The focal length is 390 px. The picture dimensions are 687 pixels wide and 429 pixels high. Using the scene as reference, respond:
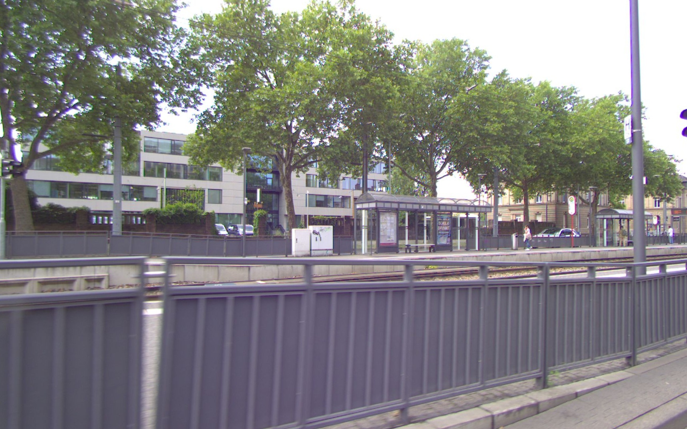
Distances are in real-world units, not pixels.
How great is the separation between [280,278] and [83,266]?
532cm

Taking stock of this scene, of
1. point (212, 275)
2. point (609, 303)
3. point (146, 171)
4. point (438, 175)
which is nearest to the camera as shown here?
point (609, 303)

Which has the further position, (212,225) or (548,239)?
(212,225)

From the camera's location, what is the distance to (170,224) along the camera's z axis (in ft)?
107

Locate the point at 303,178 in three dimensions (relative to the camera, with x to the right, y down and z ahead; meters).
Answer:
(-7.86, -6.80, 76.81)

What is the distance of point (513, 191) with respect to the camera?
5624 centimetres

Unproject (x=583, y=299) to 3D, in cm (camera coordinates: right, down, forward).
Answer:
(214, 74, 356)

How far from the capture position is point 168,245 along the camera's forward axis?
51.0 feet

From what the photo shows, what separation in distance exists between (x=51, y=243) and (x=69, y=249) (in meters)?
0.57

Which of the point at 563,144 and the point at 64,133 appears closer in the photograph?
the point at 64,133

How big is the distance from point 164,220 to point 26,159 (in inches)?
490

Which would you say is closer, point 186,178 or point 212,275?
point 212,275

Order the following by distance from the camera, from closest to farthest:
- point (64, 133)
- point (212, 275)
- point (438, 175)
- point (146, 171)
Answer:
1. point (212, 275)
2. point (64, 133)
3. point (438, 175)
4. point (146, 171)

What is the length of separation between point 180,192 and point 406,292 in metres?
64.2

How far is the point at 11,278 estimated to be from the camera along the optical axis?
9.52 meters

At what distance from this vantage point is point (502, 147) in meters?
28.6

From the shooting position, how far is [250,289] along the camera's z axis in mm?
10458

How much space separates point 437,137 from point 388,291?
32.8m

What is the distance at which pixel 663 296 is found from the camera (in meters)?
4.35

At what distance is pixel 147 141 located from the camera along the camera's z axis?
62.8 meters

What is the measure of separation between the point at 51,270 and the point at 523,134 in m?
31.7

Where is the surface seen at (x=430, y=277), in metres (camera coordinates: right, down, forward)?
(2.99, 2.08, 13.64)

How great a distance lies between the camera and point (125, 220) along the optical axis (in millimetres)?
31002
